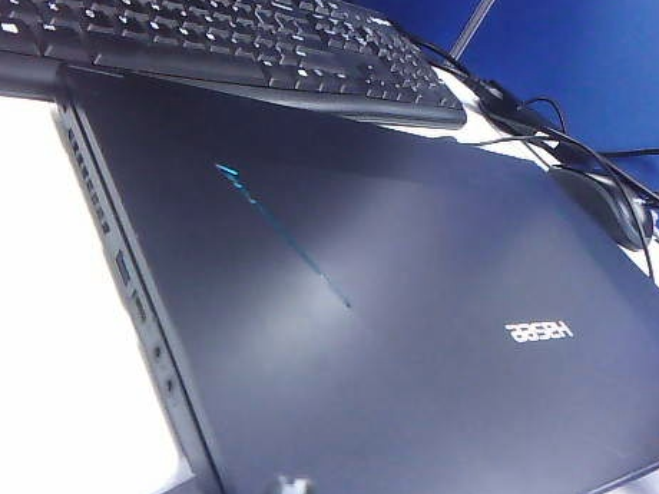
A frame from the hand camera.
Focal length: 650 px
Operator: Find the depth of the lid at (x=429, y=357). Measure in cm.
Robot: 26.1cm
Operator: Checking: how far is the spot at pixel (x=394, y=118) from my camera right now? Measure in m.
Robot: 0.508m
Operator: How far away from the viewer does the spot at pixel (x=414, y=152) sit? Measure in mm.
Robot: 410mm
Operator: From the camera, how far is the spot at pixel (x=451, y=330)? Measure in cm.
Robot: 28.4cm
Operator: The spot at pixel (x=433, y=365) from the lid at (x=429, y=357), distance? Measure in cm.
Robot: 0.4cm
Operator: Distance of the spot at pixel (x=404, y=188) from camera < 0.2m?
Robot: No
